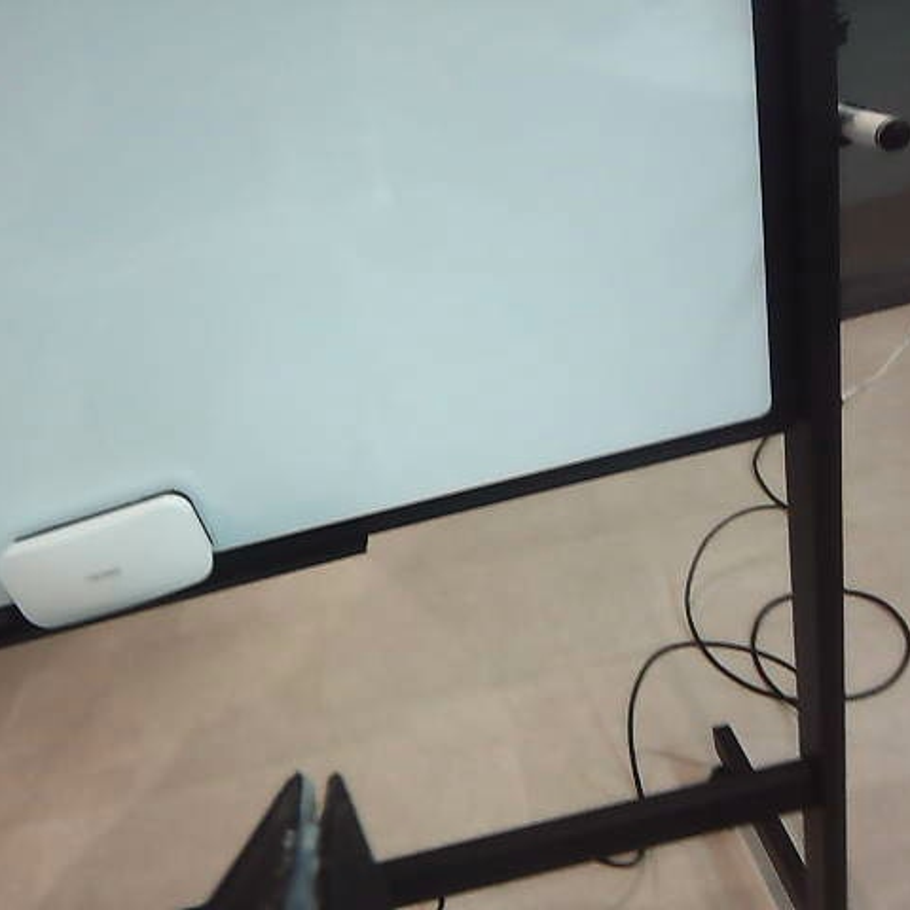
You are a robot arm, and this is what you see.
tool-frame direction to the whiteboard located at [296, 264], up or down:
down
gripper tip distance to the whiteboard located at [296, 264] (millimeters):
423
